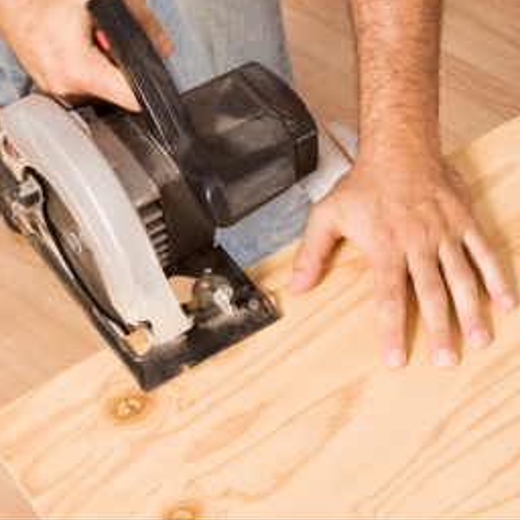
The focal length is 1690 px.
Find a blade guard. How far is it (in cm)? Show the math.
Location: (94, 210)
Edge pixels: (21, 100), (177, 336)
Span in pixels = √((177 - 21)² + (336 - 100)²) = 283 px
Actual span ≈ 21.5 cm
Depth = focal length × actual span / span in pixels = 1690 × 21.5 / 283 = 128.4 cm
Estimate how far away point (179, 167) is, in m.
1.311
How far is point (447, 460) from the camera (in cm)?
127.1
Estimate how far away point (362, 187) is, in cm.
147.1
